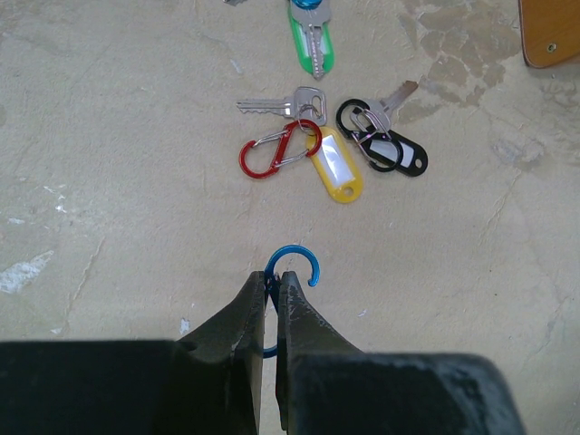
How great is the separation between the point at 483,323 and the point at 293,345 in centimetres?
21.9

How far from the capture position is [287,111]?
209 millimetres

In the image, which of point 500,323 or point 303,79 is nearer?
point 303,79

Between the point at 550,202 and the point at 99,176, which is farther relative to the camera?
the point at 550,202

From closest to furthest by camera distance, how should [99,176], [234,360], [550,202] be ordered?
[234,360] < [99,176] < [550,202]

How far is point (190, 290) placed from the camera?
198mm

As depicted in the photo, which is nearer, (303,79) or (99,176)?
(99,176)

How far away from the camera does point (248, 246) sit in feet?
0.674

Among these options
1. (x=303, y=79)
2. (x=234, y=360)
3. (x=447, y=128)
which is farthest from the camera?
(x=447, y=128)

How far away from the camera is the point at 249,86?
8.06 inches

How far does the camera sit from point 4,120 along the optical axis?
176 mm

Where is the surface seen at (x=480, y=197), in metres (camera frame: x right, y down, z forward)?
(0.129, -0.016, 0.243)

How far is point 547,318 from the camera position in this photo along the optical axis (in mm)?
257

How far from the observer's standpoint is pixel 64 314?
0.183m

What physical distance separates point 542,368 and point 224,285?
240 millimetres

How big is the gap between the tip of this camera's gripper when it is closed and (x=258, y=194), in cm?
7.2

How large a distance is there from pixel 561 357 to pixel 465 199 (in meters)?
0.144

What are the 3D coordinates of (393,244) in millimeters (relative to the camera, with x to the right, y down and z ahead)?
(64, 15, 227)

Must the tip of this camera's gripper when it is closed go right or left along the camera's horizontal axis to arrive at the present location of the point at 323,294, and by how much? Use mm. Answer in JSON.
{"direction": "right", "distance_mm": 26}

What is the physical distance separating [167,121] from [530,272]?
265 mm

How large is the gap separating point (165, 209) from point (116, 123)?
0.053 meters

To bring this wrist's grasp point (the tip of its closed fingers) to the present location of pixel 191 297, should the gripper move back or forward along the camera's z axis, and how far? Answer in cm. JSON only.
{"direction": "forward", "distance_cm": 5.0}

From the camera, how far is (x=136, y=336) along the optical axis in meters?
0.191

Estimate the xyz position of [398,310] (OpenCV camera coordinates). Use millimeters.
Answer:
(67, 58, 228)

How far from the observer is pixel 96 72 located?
18.6 cm

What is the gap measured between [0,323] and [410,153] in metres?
0.248

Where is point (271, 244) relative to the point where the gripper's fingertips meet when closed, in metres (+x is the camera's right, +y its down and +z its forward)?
(-0.006, -0.011, 0.060)
